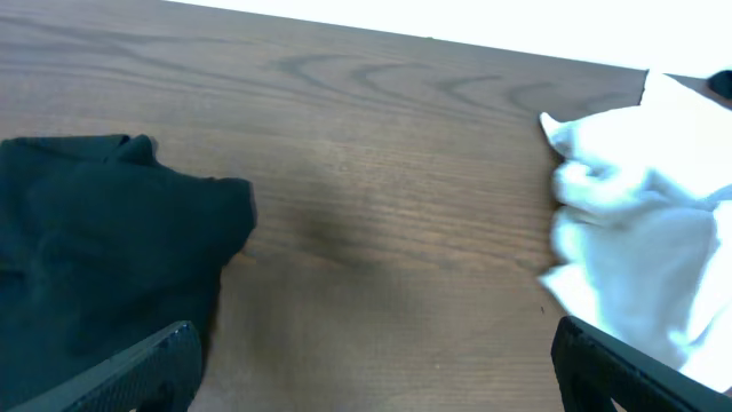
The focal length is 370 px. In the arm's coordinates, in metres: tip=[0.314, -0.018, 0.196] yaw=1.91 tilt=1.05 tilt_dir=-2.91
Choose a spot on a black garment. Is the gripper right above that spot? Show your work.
Black garment: at (122, 230)
Spot straight below the gripper: (309, 408)
Offset right in the picture ≈ -0.139 m
Offset up in the picture ≈ 0.098 m
Picture right, in the arm's axes = (cos(yaw), sin(yaw)) = (cos(1.91), sin(1.91)) = (-0.333, 0.943)
Picture up, in the arm's axes = (-sin(yaw), cos(yaw)) = (-0.943, -0.333)
Move = offset right × picture right + offset up × picture up = -0.139 × (-0.333, 0.943) + 0.098 × (-0.943, -0.333) = (-0.046, -0.164) m
Target = tip + move = (0.314, -0.018) + (-0.046, -0.164) = (0.268, -0.182) m
Length of the move = √((-0.046)² + (-0.164)²) = 0.170 m
Lined up (within 0.02 m)? 0.170 ≥ 0.02, so no
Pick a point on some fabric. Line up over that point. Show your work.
Fabric: at (642, 280)
Spot straight below the gripper: (309, 408)
Offset right in the picture ≈ 0.264 m
Offset up in the picture ≈ 0.096 m
Picture right, in the arm's axes = (cos(yaw), sin(yaw)) = (cos(1.91), sin(1.91)) = (-0.333, 0.943)
Picture up, in the arm's axes = (-sin(yaw), cos(yaw)) = (-0.943, -0.333)
Move = offset right × picture right + offset up × picture up = 0.264 × (-0.333, 0.943) + 0.096 × (-0.943, -0.333) = (-0.178, 0.217) m
Target = tip + move = (0.314, -0.018) + (-0.178, 0.217) = (0.136, 0.199) m
Length of the move = √((-0.178)² + 0.217²) = 0.281 m
Already lined up (within 0.02 m)? 0.281 ≥ 0.02, so no
